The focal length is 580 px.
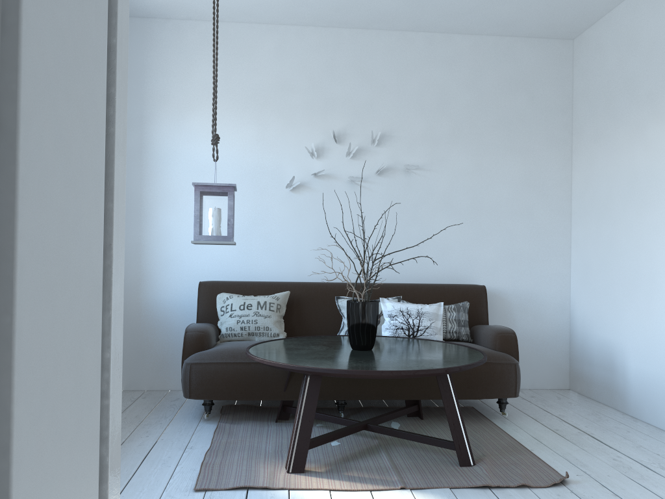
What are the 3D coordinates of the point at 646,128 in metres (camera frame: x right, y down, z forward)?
(2.01, -0.84, 3.69)

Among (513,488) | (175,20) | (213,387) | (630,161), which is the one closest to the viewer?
(513,488)

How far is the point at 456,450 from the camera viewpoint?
278 cm

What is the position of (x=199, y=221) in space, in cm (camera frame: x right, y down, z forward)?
(-70, -20, 302)

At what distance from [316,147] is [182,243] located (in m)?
1.26

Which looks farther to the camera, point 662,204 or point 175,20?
point 175,20

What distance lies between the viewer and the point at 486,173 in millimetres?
4571

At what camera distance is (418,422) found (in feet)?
11.7

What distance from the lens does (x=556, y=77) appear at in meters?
4.63

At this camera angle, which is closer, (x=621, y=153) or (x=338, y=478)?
(x=338, y=478)

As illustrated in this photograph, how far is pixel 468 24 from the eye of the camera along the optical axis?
4.38 m

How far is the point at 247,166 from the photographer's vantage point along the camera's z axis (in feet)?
14.5

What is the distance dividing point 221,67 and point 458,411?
3.09m

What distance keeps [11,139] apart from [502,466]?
2.80 meters

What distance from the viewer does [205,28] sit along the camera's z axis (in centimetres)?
439

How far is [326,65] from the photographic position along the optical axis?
447 centimetres

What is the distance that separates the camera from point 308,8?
163 inches

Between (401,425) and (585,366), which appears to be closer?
(401,425)

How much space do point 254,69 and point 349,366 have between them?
2713mm

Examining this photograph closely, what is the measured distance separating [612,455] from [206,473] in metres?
2.06

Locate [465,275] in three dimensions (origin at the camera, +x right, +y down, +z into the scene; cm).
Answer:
(105, 12, 455)

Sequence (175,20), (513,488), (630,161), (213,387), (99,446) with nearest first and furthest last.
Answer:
(99,446) < (513,488) < (213,387) < (630,161) < (175,20)

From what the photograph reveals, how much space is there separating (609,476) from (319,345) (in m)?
1.59
